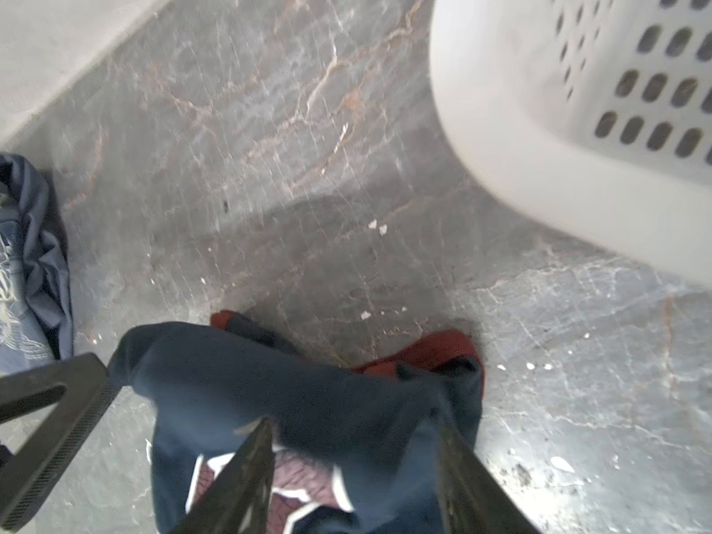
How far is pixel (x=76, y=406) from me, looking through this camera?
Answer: ~13.7 cm
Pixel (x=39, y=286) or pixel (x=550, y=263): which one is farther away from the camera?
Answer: pixel (x=39, y=286)
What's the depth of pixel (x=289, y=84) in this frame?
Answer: ~20.5 cm
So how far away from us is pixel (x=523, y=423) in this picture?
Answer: ~15.5 cm
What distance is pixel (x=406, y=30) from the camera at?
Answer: ~16.8 cm
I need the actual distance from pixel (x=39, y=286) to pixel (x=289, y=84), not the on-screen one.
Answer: ~37.9 cm
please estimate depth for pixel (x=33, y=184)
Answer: ~34.5 cm
